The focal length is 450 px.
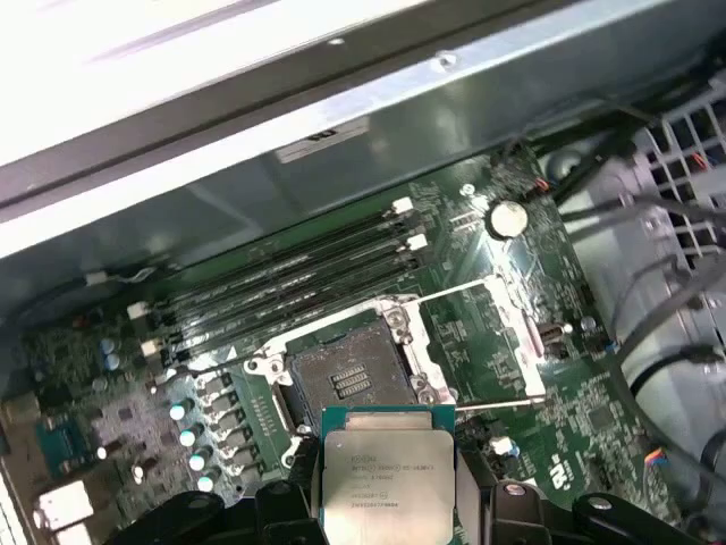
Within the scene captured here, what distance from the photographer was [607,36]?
15.3 cm

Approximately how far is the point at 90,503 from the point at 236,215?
6.33 inches

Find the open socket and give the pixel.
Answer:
(346, 380)

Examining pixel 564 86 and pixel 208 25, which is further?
pixel 208 25

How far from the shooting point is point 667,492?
251 millimetres

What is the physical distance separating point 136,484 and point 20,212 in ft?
0.658

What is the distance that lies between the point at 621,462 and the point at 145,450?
26.6cm

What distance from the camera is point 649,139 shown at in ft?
0.826

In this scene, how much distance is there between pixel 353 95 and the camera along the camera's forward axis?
0.100 metres

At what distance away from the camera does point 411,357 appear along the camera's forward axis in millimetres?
242

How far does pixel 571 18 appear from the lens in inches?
3.99

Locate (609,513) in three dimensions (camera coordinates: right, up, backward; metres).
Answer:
(0.057, -0.054, -0.102)

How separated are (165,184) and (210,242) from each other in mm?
126

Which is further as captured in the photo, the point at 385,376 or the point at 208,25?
the point at 208,25

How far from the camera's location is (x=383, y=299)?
0.247 m

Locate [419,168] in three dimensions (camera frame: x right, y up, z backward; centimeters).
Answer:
(3.1, 6.0, -24.3)

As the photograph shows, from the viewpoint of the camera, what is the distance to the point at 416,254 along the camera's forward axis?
0.241m

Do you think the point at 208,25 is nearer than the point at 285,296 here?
No
